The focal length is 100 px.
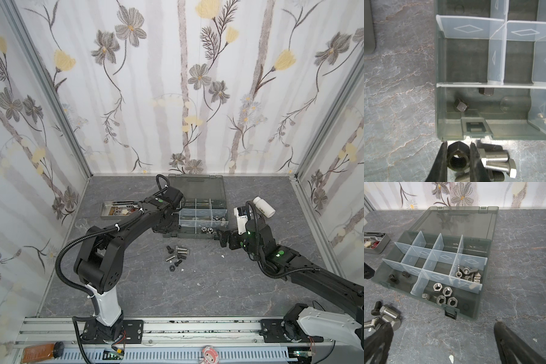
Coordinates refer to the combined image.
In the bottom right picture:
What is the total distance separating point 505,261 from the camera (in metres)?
0.308

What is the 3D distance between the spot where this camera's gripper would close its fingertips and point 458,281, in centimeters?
14.9

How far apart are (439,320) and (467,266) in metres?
0.151

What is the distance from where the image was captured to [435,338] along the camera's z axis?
229 millimetres

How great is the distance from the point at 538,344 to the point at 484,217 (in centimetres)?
37.7

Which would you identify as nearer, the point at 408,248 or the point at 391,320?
the point at 391,320

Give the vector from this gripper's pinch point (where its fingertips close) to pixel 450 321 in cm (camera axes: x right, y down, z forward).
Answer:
(0.0, 5.8, 14.8)

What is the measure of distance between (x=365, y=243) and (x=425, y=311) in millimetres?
420

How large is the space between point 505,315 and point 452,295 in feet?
0.400

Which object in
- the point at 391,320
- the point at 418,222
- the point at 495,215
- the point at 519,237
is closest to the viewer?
the point at 391,320

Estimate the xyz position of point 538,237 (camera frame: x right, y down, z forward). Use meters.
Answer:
(0.242, -0.097, 0.337)

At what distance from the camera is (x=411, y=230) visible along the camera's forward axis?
1.301ft

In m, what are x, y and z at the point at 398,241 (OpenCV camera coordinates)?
(-0.197, -0.103, 0.330)

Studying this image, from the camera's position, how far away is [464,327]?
23.7cm

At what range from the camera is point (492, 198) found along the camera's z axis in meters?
0.436

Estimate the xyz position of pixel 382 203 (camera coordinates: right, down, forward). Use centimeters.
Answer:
(-44.1, -39.7, 56.3)

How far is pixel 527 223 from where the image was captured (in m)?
0.369

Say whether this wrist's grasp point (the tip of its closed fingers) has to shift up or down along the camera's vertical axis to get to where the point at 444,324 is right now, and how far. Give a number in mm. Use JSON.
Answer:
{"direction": "down", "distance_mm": 64}

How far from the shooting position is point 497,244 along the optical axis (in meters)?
0.342

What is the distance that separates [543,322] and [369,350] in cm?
28.9

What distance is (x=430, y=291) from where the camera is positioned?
0.922 ft

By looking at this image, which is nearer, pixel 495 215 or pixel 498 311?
pixel 498 311

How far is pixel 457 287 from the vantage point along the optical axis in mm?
274

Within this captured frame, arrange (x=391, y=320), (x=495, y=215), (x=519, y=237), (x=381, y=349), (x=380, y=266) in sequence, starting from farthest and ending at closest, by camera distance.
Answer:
(x=495, y=215) → (x=519, y=237) → (x=380, y=266) → (x=391, y=320) → (x=381, y=349)

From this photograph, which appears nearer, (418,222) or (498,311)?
(498,311)

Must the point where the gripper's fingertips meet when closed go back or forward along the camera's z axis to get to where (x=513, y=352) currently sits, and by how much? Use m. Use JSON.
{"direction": "back", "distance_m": 0.017}

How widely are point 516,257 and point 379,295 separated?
0.422m
